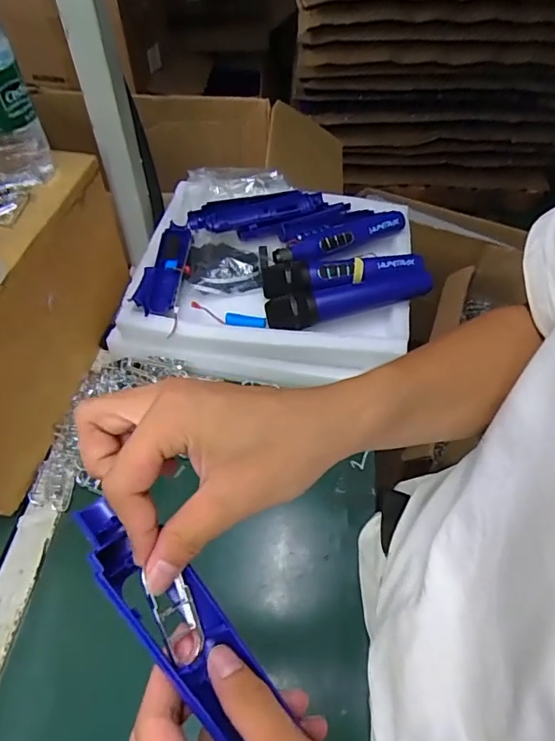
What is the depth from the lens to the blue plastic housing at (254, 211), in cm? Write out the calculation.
Edge pixels: (187, 221), (322, 202)
Real span parallel to the image plane ≈ 19.6 cm
Span in pixels = √((322 - 187)² + (221 - 202)²) = 136 px
Focal length ≈ 490 px
Depth = focal length · real span / span in pixels = 490 · 19.6 / 136 = 70.6 cm
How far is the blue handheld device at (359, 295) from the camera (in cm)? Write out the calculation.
Edge pixels: (266, 318), (432, 281)
Real span parallel to the image plane ≈ 21.0 cm
Span in pixels = √((432 - 266)² + (318 - 281)²) = 170 px
Depth = focal length · real span / span in pixels = 490 · 21.0 / 170 = 60.5 cm
